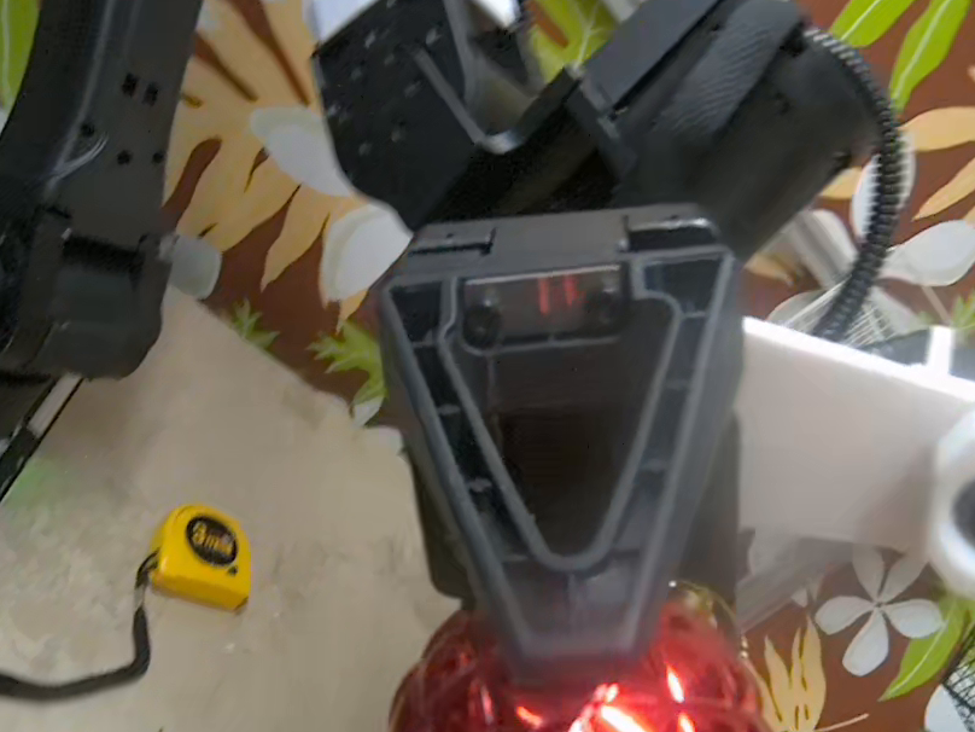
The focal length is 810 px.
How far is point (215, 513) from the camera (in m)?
0.511
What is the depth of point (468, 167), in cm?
23.6
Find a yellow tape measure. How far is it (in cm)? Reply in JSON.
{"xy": [204, 549], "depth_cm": 49.0}
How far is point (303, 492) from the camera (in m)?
0.635
